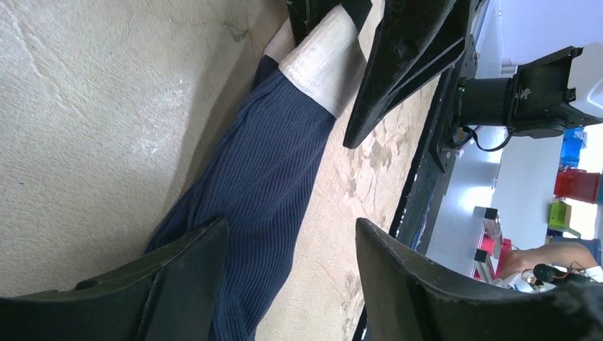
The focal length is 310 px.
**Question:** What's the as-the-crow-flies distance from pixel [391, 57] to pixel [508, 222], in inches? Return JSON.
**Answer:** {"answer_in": 97.8}

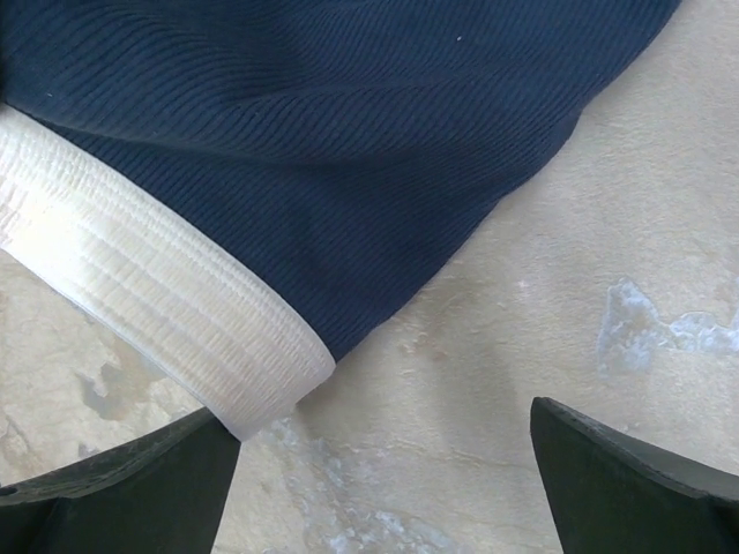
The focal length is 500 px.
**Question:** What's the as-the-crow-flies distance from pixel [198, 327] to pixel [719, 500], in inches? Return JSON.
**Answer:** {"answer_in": 4.4}

